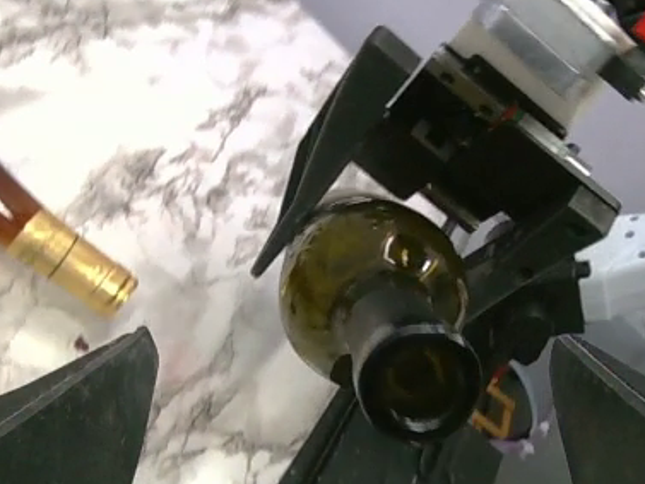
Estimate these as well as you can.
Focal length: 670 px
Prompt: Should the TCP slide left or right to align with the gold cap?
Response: left

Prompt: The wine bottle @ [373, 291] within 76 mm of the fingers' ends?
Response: yes

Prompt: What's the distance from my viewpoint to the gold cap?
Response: 343 mm

